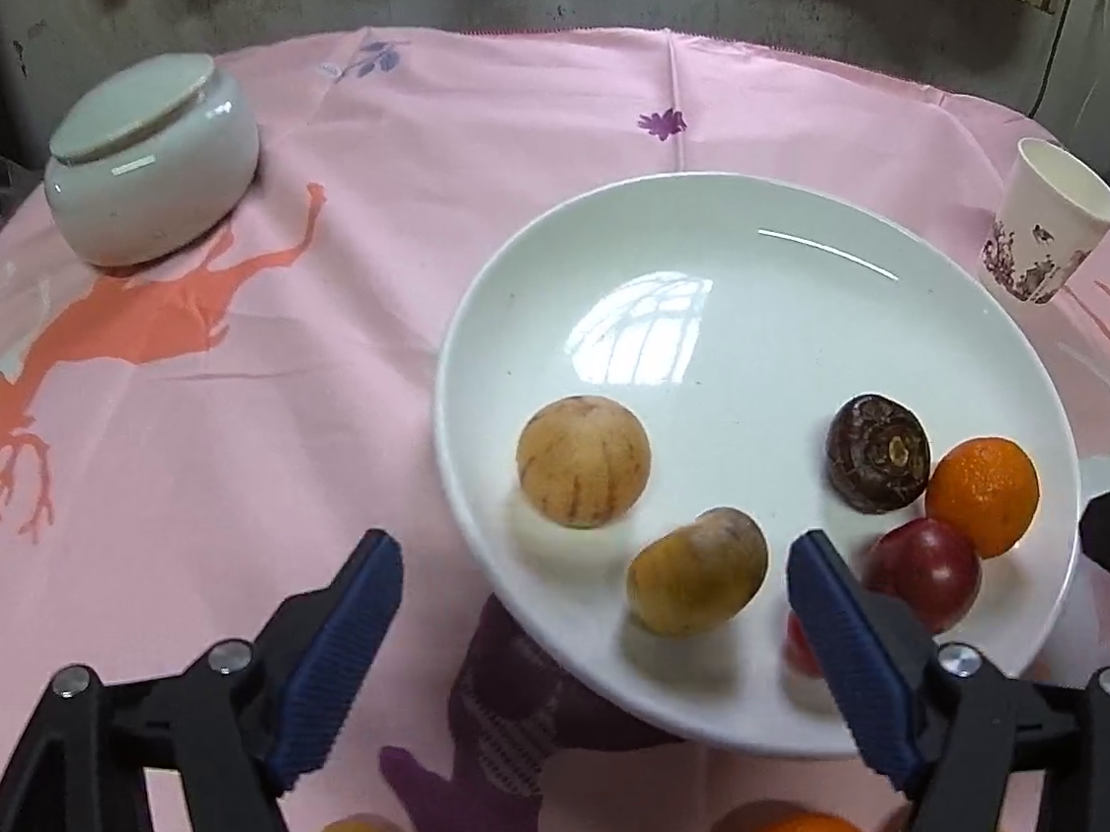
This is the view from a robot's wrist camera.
If the box drawn around the brownish round fruit @ [584, 458] is expanded until it covers the paper cup too, which vertical edge of the box stays where it was, the right or left one?
=> left
To make space for a caption beside the brownish round fruit @ [584, 458], away from the paper cup, should the image be padded on the left or right edge?
=> left
